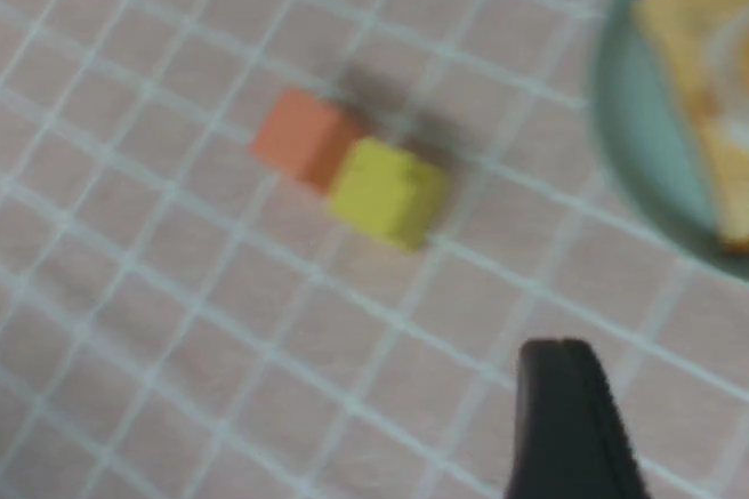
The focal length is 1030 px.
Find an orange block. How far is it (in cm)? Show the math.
Location: (308, 133)
Endpoints: (267, 115), (343, 159)
Span in the image = √((343 - 267)² + (159 - 115)²) = 88 px
Real span ≈ 4.1 cm
Distance = focal length · real span / span in the image = 1030 · 4.1 / 88 = 48.0 cm
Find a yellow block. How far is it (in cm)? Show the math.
Location: (389, 190)
Endpoints: (341, 169), (433, 217)
Span in the image = √((433 - 341)² + (217 - 169)²) = 104 px
Real span ≈ 4.6 cm
Distance = focal length · real span / span in the image = 1030 · 4.6 / 104 = 45.6 cm
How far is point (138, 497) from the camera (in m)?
0.479
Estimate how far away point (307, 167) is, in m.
0.458
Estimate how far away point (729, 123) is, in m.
0.401
